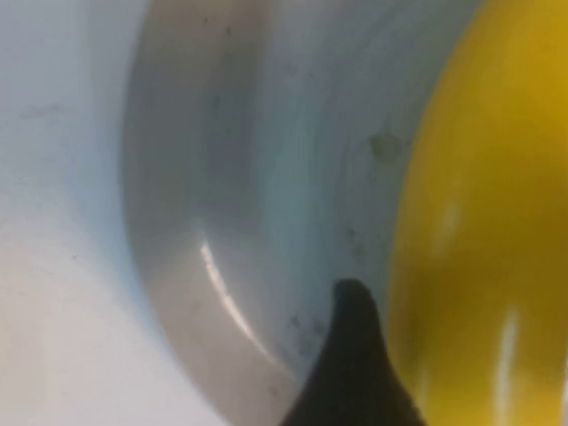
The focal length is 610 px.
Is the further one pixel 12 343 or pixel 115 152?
pixel 12 343

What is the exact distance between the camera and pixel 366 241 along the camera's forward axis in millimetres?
157

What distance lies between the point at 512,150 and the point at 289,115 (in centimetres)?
5.5

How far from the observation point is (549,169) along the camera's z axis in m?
0.109

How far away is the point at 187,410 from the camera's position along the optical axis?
17.6 centimetres

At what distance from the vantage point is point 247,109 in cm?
14.5

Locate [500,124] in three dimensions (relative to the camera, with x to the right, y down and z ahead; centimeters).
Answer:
(3.7, -1.5, 10.9)

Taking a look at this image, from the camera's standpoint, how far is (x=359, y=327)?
0.319ft

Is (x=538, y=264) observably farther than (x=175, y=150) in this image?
No

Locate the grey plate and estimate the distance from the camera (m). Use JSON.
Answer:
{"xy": [192, 213], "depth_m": 0.154}

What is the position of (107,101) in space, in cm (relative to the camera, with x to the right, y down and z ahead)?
(-4.1, -2.6, 14.3)

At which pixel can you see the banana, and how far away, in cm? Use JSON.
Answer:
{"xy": [498, 222], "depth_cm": 11.1}

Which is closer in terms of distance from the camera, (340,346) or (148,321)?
(340,346)

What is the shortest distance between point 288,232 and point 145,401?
66 mm

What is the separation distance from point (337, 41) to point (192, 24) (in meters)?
0.033

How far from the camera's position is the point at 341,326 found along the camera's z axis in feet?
0.319

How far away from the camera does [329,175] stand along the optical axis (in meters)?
0.151

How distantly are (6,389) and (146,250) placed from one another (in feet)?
0.202

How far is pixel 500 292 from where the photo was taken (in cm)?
11.3
